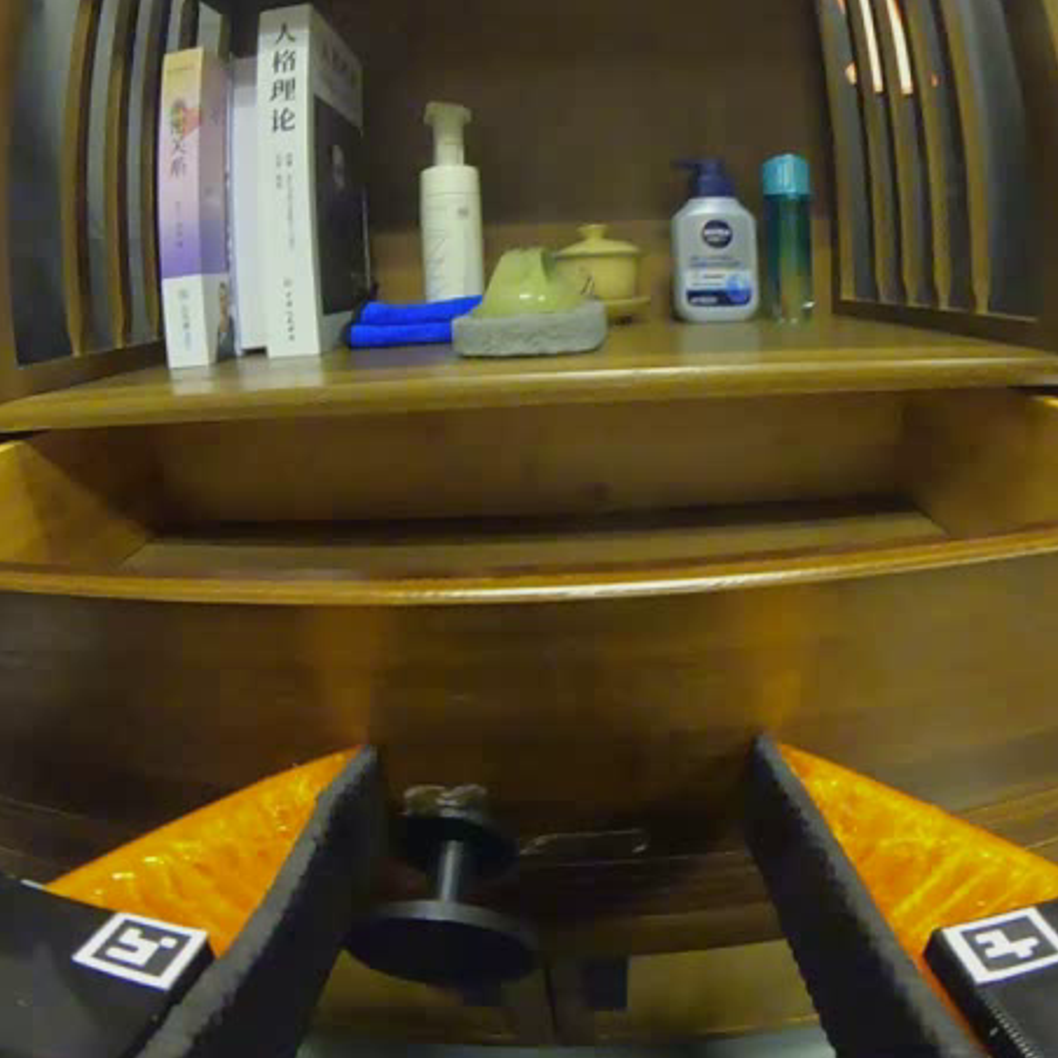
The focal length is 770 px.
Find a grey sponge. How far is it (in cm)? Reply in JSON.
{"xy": [490, 335], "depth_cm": 36.9}
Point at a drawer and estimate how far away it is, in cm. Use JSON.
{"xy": [946, 581], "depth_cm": 13.3}
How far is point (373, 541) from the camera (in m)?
0.44
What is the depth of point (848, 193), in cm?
57.4
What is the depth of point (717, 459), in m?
0.46
